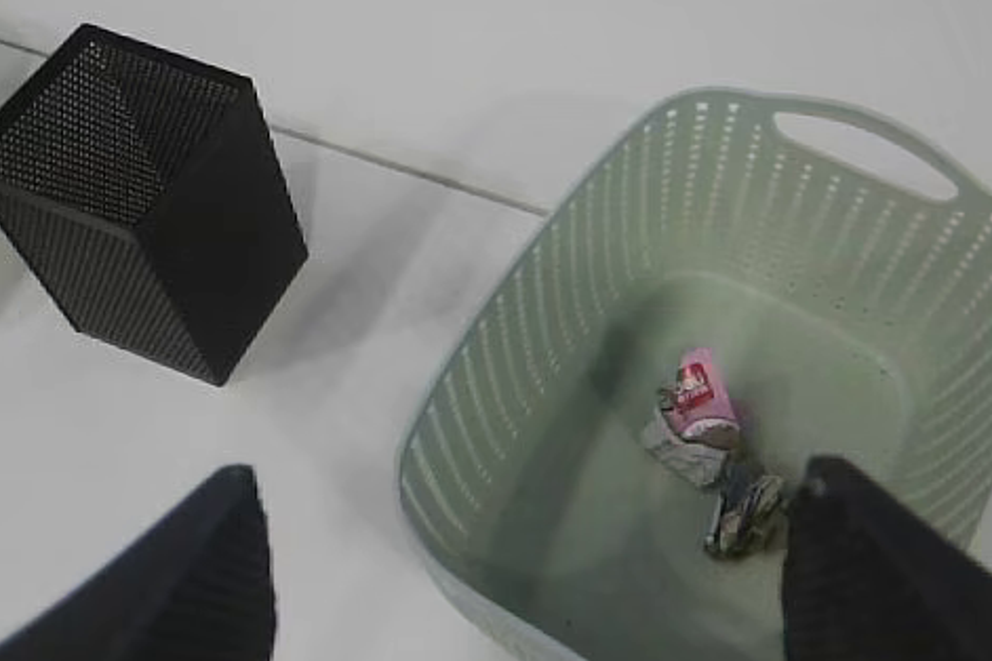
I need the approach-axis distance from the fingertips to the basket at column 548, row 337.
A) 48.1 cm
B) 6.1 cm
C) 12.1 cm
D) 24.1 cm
D)
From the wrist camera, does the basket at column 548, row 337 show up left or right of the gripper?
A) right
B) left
A)
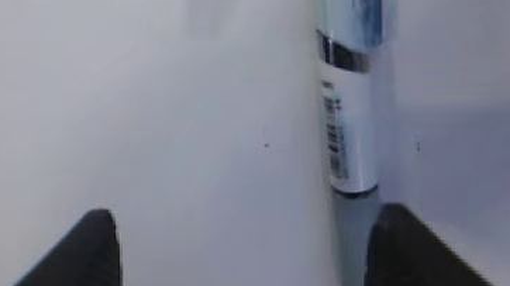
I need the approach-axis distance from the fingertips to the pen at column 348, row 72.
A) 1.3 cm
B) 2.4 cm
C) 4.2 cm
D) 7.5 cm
C)
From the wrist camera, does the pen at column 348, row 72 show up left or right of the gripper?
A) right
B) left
A)
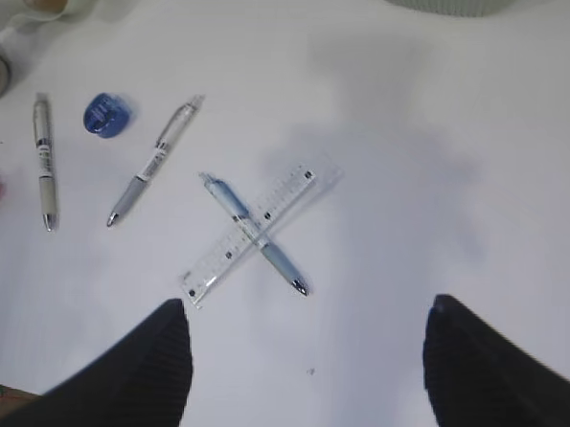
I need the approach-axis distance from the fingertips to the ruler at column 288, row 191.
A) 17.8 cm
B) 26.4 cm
B)
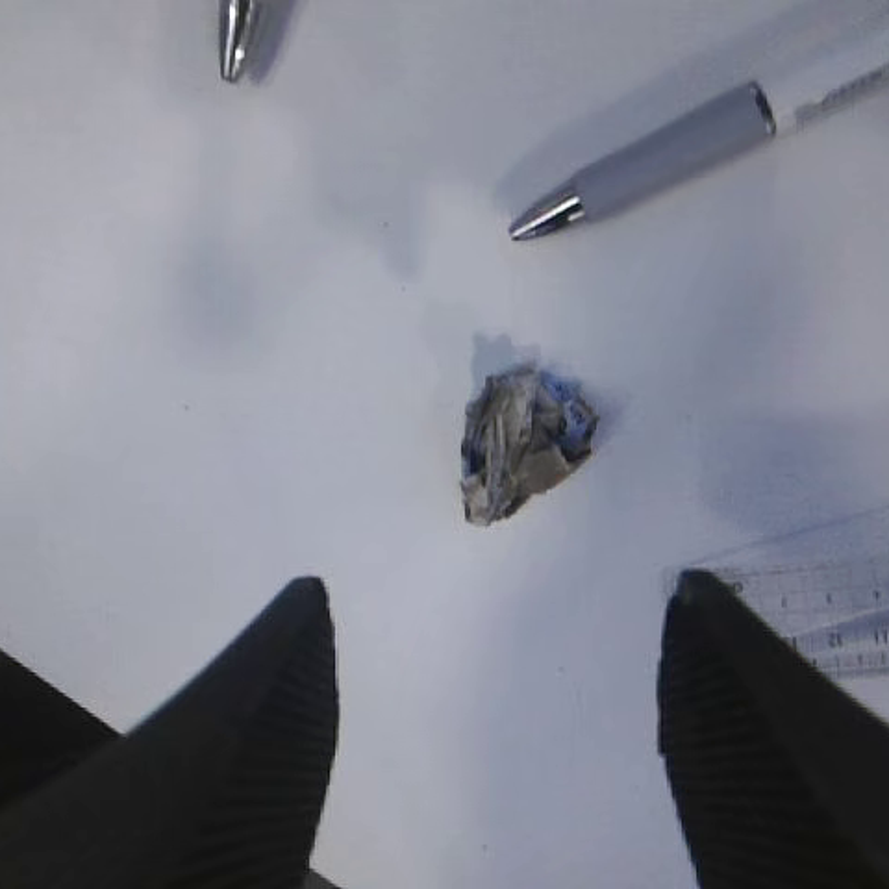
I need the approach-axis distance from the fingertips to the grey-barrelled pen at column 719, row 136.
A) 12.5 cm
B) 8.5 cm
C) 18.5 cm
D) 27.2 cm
B)
